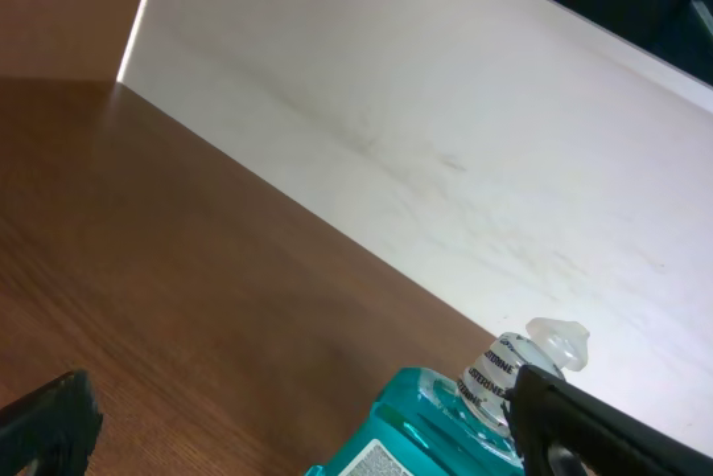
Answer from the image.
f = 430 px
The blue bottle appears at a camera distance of 7.4 inches.
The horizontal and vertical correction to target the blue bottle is 2.2 inches right and 3.4 inches down.
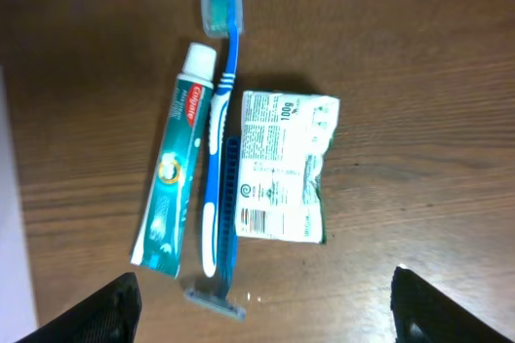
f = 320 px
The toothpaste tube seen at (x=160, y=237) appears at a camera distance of 8.0 inches.
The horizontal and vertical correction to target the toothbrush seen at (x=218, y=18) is 0.9 inches left and 3.1 inches up.
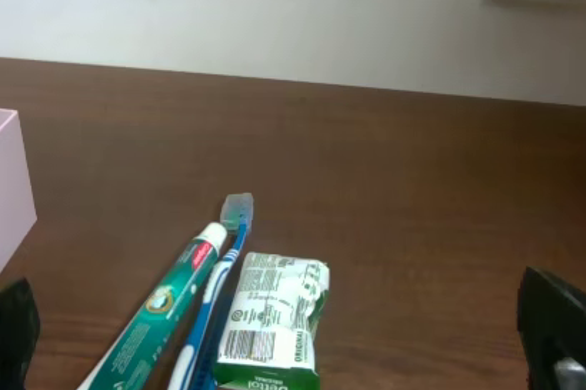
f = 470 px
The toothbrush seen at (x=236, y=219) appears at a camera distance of 13.9 inches.
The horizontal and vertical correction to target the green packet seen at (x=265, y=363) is 0.1 inches right and 5.1 inches down.
